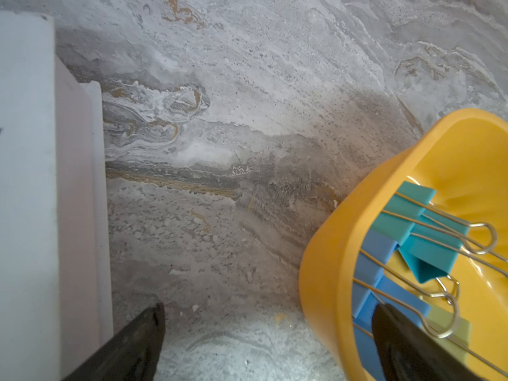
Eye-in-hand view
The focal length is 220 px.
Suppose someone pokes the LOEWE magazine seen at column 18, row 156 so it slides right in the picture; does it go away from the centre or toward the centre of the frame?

Toward the centre.

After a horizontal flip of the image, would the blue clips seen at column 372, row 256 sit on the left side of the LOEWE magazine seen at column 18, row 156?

Yes.

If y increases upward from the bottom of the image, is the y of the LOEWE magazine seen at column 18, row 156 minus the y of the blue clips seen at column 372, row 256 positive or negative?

Positive.

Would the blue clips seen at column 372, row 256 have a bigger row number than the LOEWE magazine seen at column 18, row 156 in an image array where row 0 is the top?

Yes.

